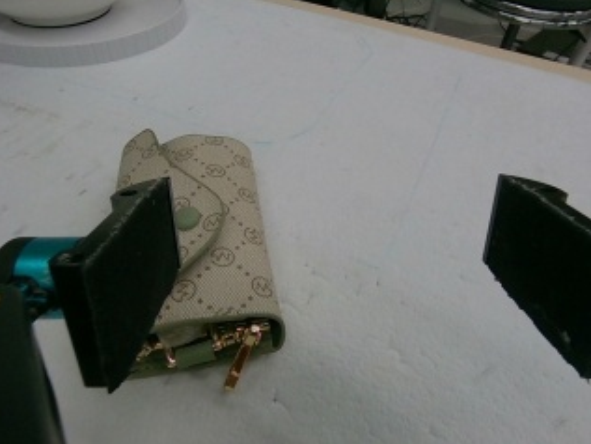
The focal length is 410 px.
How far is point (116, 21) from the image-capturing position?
30.6 centimetres

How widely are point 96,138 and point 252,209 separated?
11.7 centimetres

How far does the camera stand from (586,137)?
0.258 m

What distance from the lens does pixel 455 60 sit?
1.061 feet

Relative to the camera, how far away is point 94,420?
0.130 metres

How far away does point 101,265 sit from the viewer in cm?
7.0

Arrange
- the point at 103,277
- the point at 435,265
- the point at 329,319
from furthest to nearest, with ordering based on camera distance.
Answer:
1. the point at 435,265
2. the point at 329,319
3. the point at 103,277

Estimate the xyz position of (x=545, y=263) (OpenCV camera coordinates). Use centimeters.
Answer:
(5.3, 0.9, 8.5)

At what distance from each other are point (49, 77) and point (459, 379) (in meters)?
0.302

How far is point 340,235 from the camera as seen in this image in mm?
190

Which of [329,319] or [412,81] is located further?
[412,81]

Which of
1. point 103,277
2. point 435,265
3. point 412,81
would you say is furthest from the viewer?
point 412,81

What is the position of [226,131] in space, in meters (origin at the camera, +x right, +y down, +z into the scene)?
(-0.041, -0.054, 0.241)

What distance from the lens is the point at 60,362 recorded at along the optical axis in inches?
5.52

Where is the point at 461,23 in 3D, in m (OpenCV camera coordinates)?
(0.845, -1.012, 2.042)

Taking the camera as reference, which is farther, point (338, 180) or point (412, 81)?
point (412, 81)

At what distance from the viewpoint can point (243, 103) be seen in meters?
0.263

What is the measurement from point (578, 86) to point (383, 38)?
157 millimetres

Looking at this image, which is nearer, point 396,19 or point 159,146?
point 159,146

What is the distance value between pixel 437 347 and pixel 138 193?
12.2cm

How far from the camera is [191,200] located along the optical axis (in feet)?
0.509

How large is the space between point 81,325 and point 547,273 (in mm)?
91

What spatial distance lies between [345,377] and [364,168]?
0.389ft
